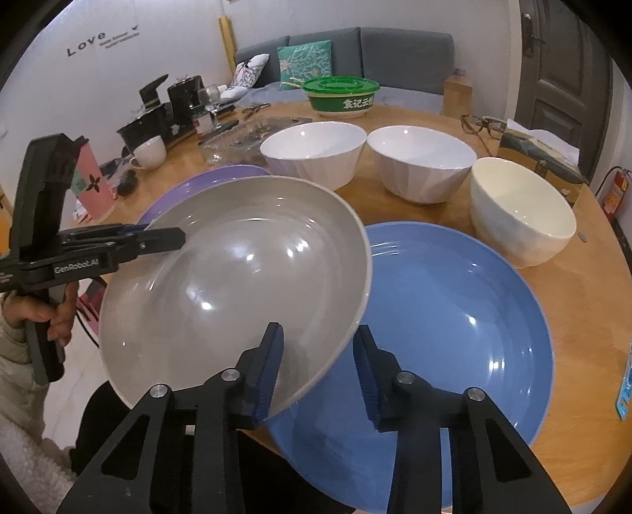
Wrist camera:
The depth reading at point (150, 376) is 12.2cm.
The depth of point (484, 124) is 34.9cm.
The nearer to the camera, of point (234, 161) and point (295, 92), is point (234, 161).
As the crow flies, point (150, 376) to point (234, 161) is 30.1cm.
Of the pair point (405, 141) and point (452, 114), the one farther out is point (452, 114).
